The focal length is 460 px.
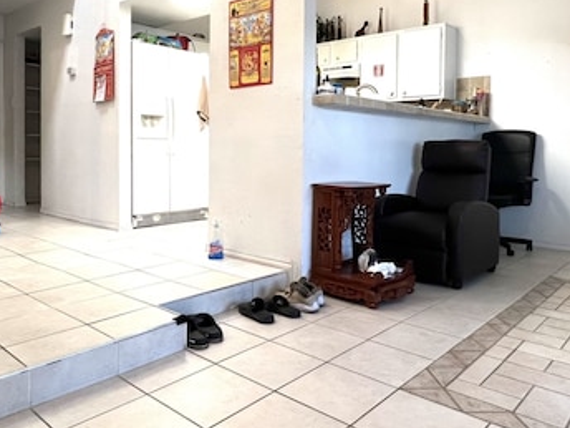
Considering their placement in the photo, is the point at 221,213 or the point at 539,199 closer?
the point at 221,213

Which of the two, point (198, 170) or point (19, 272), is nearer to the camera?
point (19, 272)

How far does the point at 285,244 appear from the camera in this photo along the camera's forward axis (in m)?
3.08

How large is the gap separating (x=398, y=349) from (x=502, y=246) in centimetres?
297

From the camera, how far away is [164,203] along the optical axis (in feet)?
15.5

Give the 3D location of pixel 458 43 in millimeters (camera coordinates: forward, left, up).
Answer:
(5035, -1940, 1924)

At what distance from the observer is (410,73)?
5150 mm

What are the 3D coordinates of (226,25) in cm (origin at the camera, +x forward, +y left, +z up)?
(327, 44, 140)

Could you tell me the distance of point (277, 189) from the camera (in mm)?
3076

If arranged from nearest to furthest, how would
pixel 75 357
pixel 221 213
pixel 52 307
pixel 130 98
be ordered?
pixel 75 357 → pixel 52 307 → pixel 221 213 → pixel 130 98

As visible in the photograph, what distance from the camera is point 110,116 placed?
4.34 m

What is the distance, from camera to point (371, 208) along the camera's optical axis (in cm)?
300

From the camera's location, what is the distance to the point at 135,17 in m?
4.72

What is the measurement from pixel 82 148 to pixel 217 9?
2295mm

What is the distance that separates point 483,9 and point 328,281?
3.73 meters

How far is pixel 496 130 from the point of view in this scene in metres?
4.90

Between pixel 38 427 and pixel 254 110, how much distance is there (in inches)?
86.2

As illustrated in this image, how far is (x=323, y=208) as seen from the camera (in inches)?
115

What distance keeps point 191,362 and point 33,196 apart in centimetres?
544

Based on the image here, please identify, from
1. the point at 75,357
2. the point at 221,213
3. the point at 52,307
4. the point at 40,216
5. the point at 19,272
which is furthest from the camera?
the point at 40,216

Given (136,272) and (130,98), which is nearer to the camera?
(136,272)

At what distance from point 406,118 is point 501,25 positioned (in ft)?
6.31

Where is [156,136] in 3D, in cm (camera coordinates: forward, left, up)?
(451, 128, 78)
